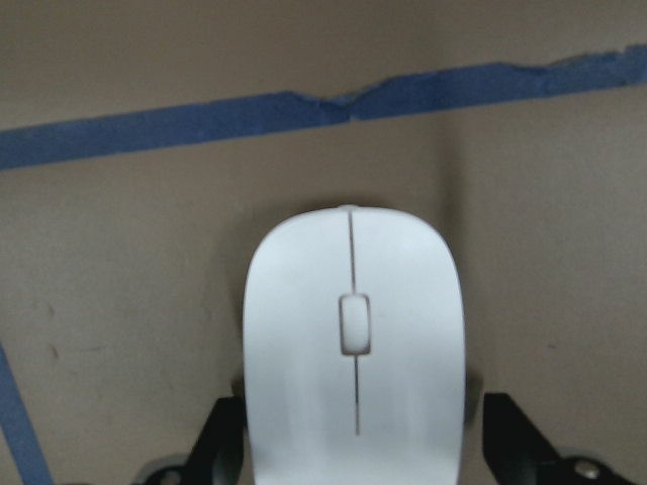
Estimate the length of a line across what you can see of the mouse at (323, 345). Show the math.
True span ≈ 5.9 cm
Edges: (244, 345), (464, 345)
Span in pixels = 464 - 244 = 220 px
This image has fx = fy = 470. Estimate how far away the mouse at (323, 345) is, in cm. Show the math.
Distance from the camera = focal length * true span / span in pixels = 470 * 5.9 / 220 = 12.6 cm
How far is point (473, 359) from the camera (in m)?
0.146
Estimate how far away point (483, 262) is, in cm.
13.6
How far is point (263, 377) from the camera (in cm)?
12.7
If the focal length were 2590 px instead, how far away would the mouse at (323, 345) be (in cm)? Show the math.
Distance from the camera = focal length * true span / span in pixels = 2590 * 5.9 / 220 = 69.5 cm
